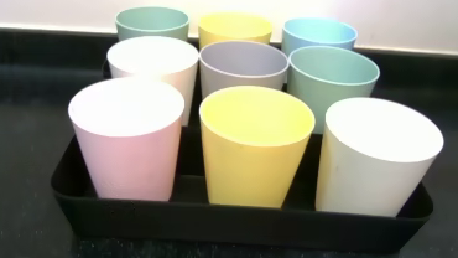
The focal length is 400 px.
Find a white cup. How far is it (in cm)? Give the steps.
Pixel: (381, 140)
Opposite edges: (374, 215), (387, 100)
Size in pixels = sqrt((387 - 374)^2 + (215 - 100)^2) = 116 px
Physical size ≈ 8.3 cm
Distance from the camera = focal length * physical size / size in pixels = 400 * 8.3 / 116 = 28.6 cm
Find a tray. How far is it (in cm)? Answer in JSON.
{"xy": [183, 220], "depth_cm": 27.1}
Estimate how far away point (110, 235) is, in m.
0.284
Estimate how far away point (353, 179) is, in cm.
25.3
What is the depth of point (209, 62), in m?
0.358
